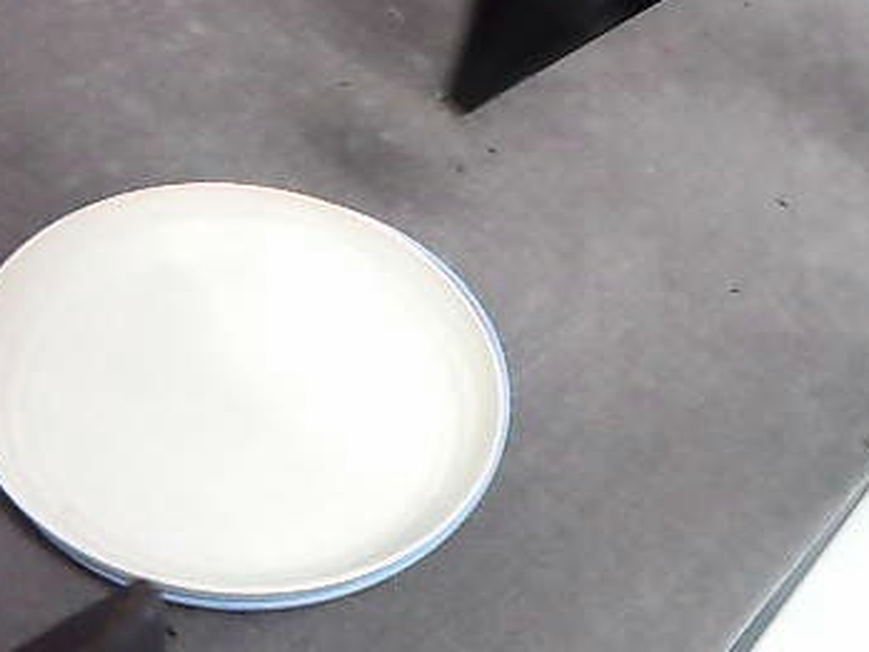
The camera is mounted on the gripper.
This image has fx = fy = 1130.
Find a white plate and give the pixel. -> [233, 388]
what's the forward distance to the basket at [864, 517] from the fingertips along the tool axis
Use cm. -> not in view
